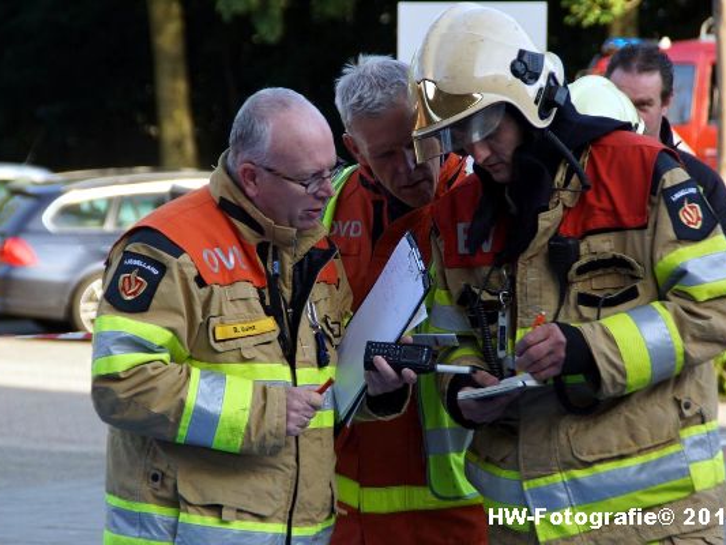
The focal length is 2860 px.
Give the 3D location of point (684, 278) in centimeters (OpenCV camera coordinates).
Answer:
(66, 1, 587)

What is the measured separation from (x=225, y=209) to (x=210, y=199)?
7 centimetres

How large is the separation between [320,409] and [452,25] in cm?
89

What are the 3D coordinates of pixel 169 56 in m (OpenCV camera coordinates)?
(-2.85, -3.18, 42.12)

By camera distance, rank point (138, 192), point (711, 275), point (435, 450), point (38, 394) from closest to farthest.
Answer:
point (711, 275), point (435, 450), point (38, 394), point (138, 192)

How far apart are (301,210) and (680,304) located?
0.91 meters

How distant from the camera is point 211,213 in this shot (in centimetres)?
628

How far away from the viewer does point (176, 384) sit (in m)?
5.90

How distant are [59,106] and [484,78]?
44.0 meters

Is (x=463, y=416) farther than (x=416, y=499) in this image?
No

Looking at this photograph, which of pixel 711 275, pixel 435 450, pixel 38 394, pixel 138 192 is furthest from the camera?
pixel 138 192

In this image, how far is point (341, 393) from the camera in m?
6.53

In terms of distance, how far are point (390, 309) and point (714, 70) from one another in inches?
880

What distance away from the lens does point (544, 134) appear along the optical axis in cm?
610

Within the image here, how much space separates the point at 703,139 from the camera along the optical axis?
91.7 ft

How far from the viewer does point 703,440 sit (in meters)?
6.04

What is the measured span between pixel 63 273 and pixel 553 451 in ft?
64.6

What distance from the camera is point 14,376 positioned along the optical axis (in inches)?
834

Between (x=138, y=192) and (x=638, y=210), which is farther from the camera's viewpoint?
(x=138, y=192)

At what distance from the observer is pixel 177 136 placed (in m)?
42.0

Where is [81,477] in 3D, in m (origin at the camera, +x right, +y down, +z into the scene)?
(-1.47, 1.07, 14.90)

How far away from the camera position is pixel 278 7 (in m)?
37.4

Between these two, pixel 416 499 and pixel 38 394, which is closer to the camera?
pixel 416 499
